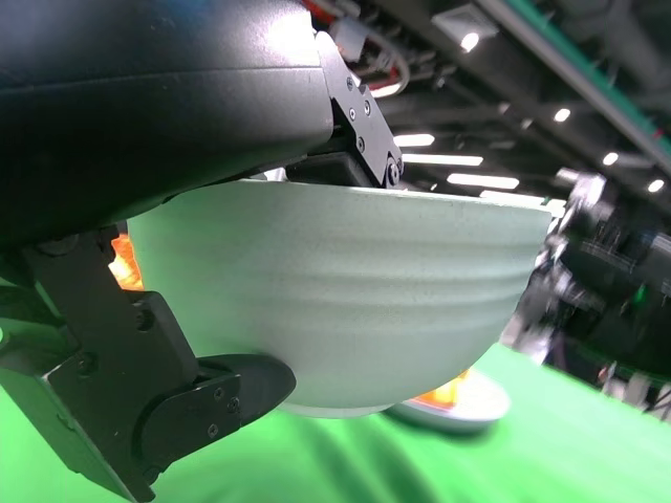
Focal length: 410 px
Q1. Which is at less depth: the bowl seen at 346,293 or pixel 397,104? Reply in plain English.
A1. The bowl seen at 346,293, I think.

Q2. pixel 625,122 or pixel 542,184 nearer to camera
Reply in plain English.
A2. Pixel 625,122 is closer.

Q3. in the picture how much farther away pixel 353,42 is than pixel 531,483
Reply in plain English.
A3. 4.6 m more distance.

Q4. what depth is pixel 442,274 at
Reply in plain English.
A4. Roughly 0.1 m from the viewpoint.

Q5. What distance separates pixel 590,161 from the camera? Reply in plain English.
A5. About 5.7 m from the camera.

